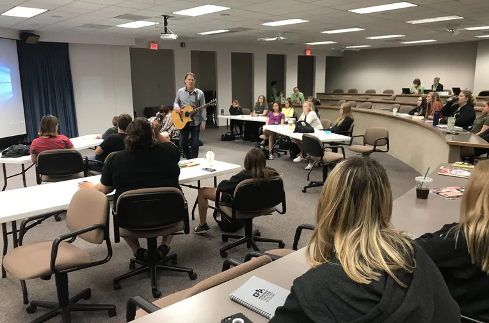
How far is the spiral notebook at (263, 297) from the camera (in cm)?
146.4
